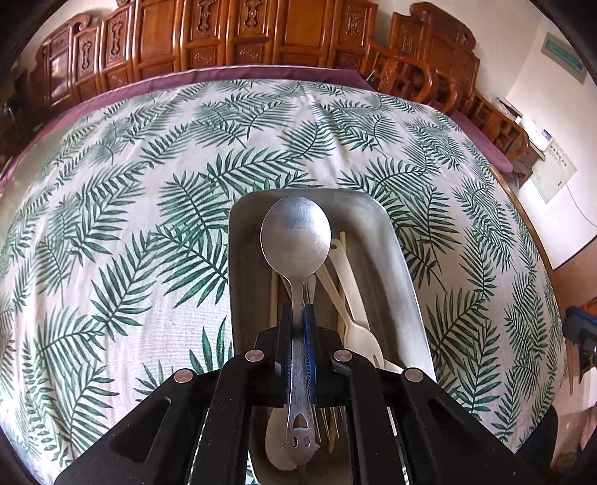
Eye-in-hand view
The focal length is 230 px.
Pixel (282, 286) and pixel (179, 136) differ in depth, and the closer of them is pixel (282, 286).
Pixel (232, 64) and pixel (306, 409) differ in depth, and the closer of them is pixel (306, 409).
Pixel (262, 108) and pixel (358, 370) differ in depth, and the closer of them is pixel (358, 370).
The estimated depth of pixel (428, 83) from the camera is 489 millimetres.
The distance of pixel (282, 286) from pixel (179, 136) is about 271 millimetres.
